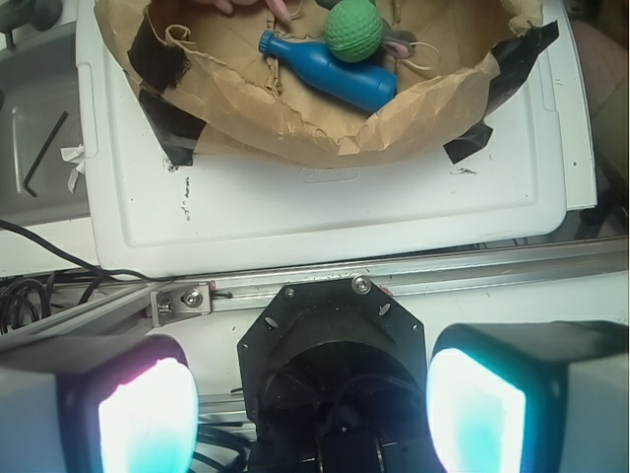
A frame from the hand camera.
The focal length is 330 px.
Q1. Depth of the surface at (173, 234) from the viewer?
A1. It's roughly 27.2 centimeters from the lens.

Q2. camera to the surface at (346, 46) distance pls
A2. It's 23.7 centimeters away.

Q3. Check whether the distance from the camera to the surface at (30, 247) is below 20 centimeters. True or false?
A3. false

Q4. What's the camera's distance to the surface at (212, 166)?
A4. I'd say 27.3 centimeters.

Q5. Distance from the surface at (46, 147) to the surface at (173, 234)?
A5. Roughly 15.6 centimeters.

Q6. How much distance separates the camera from the surface at (602, 208)?
A6. Somewhere near 27.0 centimeters.

